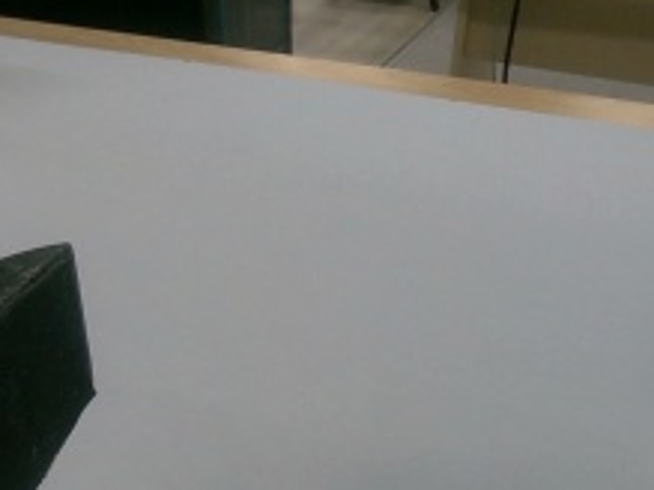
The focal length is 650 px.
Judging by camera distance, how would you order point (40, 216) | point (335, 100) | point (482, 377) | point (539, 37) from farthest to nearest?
point (539, 37) → point (335, 100) → point (40, 216) → point (482, 377)

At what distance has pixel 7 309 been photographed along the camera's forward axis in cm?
7.6

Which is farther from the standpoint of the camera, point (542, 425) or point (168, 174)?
point (168, 174)

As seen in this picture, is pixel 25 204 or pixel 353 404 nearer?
pixel 353 404

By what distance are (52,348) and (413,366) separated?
0.161m

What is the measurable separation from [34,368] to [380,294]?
0.629 ft

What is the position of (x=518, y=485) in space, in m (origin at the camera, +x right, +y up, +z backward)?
(0.056, -0.070, -0.185)

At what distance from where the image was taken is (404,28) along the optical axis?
9.942ft

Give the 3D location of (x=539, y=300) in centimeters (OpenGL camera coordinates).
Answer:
(8.5, -2.2, -25.8)

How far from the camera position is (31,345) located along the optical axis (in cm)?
7.9

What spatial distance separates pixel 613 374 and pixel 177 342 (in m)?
0.156

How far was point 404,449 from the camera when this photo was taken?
0.647ft

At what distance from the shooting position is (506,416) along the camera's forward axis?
207 mm

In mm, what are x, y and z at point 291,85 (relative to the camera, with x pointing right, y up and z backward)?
(-25, 110, -459)

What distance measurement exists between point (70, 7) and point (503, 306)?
1404 mm

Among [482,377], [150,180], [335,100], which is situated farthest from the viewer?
[335,100]

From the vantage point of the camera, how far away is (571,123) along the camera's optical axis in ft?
1.316

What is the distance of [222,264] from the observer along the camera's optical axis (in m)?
0.280

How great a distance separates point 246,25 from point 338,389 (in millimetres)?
1860

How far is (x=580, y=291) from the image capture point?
0.263m

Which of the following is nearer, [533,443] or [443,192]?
[533,443]

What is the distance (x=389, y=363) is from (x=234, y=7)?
175.1 cm

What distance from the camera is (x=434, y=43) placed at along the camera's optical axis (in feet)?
9.300
